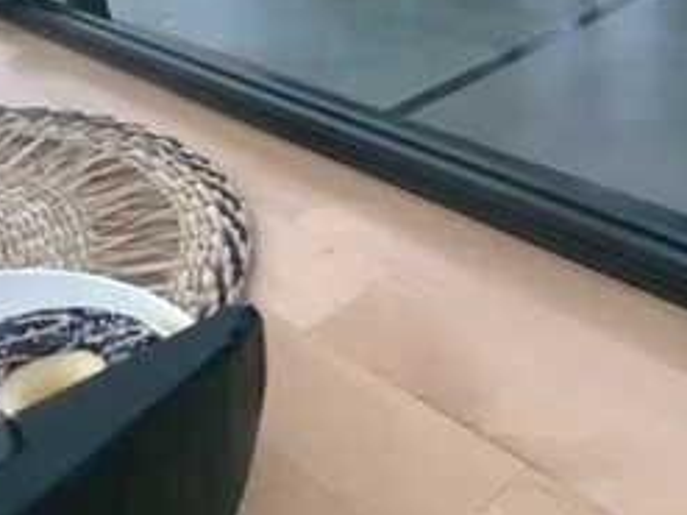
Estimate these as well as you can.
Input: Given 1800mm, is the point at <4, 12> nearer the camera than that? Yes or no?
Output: Yes
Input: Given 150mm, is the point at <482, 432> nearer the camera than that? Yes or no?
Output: No
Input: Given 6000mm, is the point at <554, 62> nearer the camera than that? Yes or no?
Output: Yes
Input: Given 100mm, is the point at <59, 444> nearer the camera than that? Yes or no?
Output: Yes
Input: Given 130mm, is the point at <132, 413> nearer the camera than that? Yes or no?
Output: Yes
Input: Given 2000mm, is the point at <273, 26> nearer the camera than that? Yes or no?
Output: No
